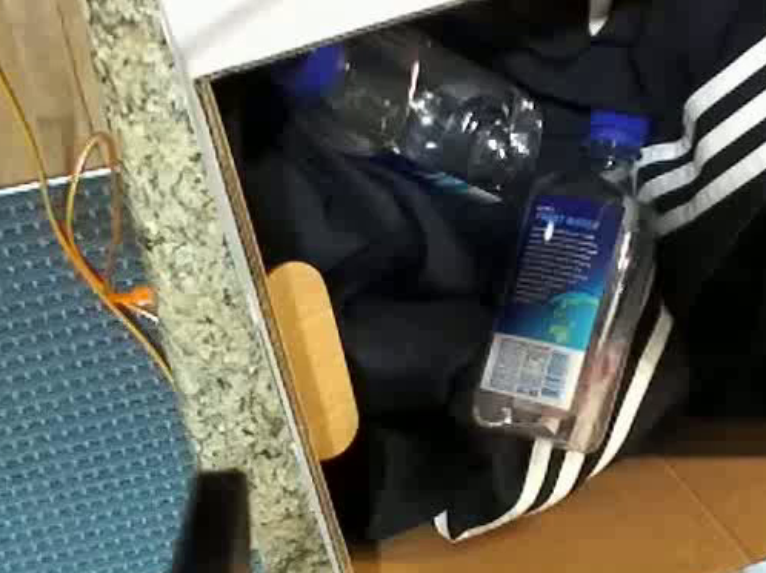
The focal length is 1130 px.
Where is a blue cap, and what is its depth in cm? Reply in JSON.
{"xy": [614, 125], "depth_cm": 54.7}
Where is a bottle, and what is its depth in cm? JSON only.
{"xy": [580, 278], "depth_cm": 54.4}
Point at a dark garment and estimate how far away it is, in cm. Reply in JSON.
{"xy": [751, 48], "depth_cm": 50.9}
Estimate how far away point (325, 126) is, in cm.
52.7
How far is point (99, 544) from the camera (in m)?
1.63
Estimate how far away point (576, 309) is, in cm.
54.2
